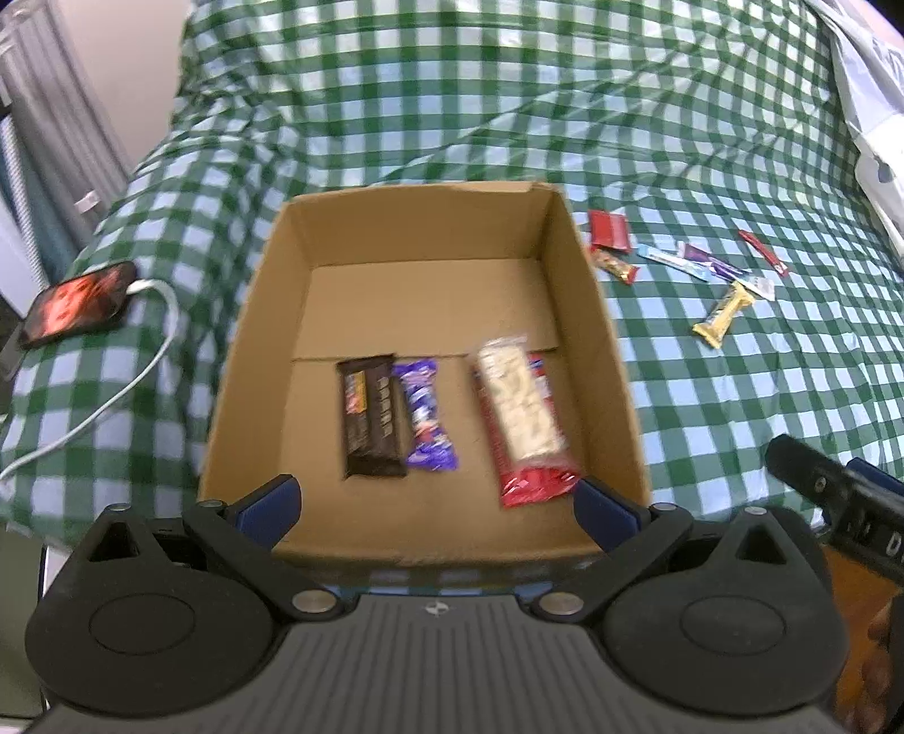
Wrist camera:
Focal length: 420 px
The horizontal direction the red packet at x=607, y=227 must move in the image to reach the black biscuit packet at x=372, y=442 is left.
If the black biscuit packet at x=372, y=442 were picked up and set down at the green-and-white checked cover at x=695, y=118, it would have traveled across the image to the right.
To reach the phone at x=83, y=304, the cardboard box at x=444, y=269 would have to move horizontally in the image, toward the left.
the on-screen vertical direction for getting the black biscuit packet at x=372, y=442 to the red packet at x=607, y=227 is up
For the phone at x=83, y=304 versus the green-and-white checked cover at x=695, y=118 in the camera frame, the vertical direction is down.
